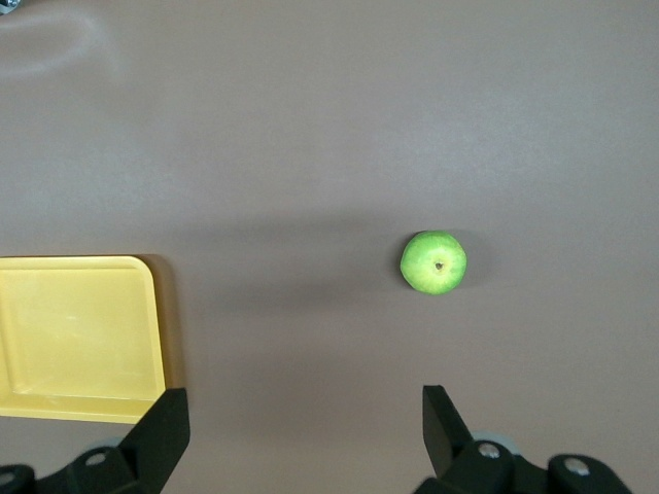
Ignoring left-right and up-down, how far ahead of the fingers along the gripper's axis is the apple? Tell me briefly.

It's 0.294 m.

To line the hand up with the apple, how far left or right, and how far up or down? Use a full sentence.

The move is 0.130 m to the right and 0.010 m up.

